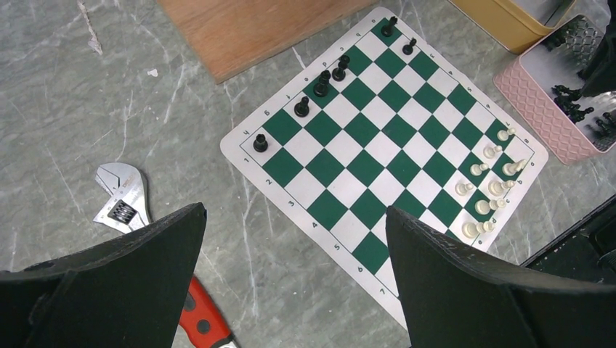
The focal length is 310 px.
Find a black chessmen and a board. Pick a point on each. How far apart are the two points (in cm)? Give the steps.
Black chessmen: pixel (338, 74), depth ≈ 41.9 cm
Board: pixel (386, 144), depth ≈ 41.2 cm
Gap in the image plane ≈ 11.3 cm
Depth gap = 41.9 − 41.2 = 0.7 cm
Total distance = √(gap in the image plane² + depth gap²) = √(11.3² + 0.7²) = 11.3 cm
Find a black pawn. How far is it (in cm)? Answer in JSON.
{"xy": [259, 144], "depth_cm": 36.9}
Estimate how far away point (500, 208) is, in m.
0.417
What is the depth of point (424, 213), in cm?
39.7
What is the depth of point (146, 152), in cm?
36.0
